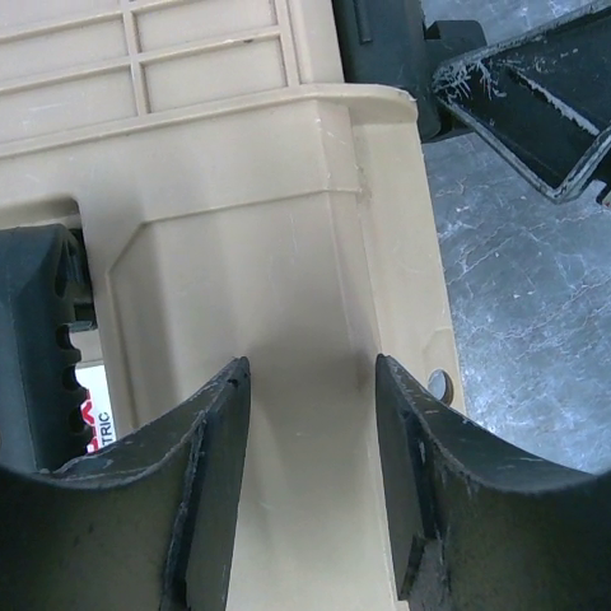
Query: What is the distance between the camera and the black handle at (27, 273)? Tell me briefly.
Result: Depth: 12.0cm.
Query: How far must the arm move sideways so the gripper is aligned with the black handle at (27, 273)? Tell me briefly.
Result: Probably 6.9cm to the left.
